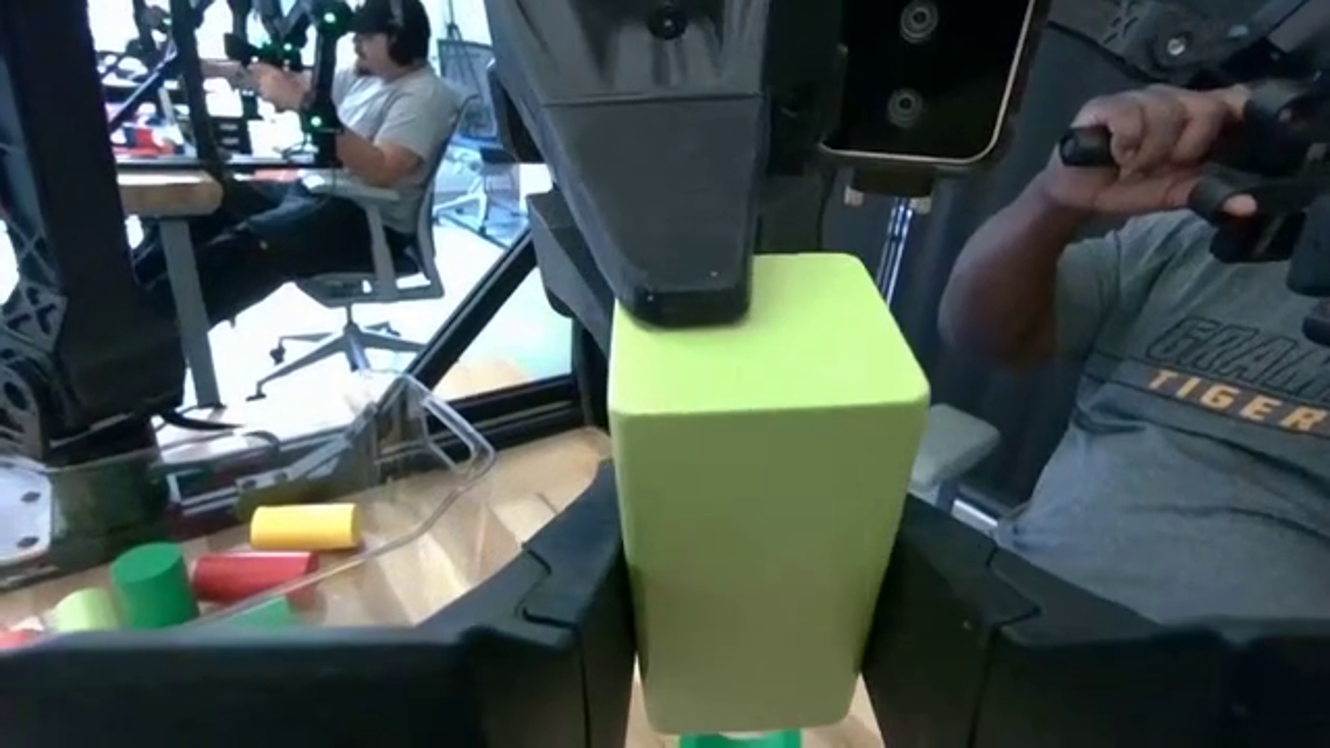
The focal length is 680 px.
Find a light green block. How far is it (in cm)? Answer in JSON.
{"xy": [769, 408], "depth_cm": 6.6}
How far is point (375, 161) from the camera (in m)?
1.814
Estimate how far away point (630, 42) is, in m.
0.107
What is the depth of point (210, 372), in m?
1.547
